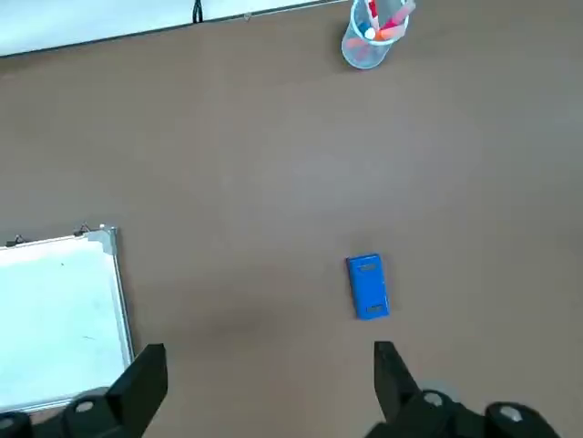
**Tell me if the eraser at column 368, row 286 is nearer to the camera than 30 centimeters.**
No

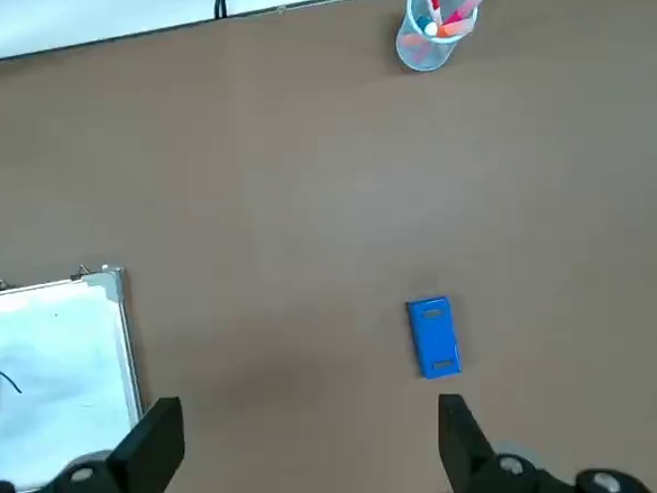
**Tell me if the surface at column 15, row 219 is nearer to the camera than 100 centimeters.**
Yes

